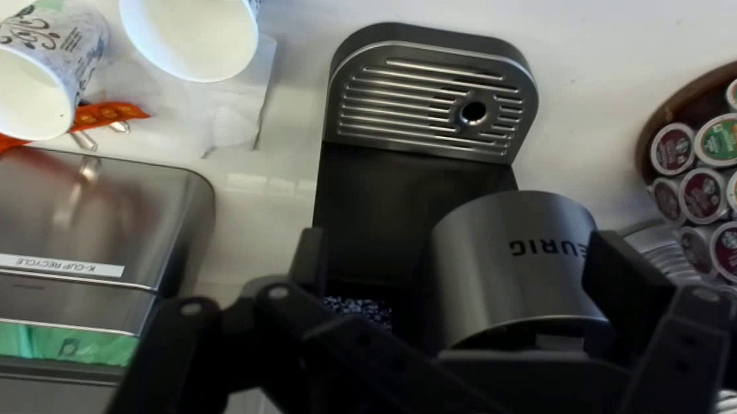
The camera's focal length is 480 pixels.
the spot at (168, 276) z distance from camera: 18.9 inches
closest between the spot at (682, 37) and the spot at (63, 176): The spot at (682, 37)
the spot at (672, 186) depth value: 18.9 inches
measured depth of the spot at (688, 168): 18.3 inches
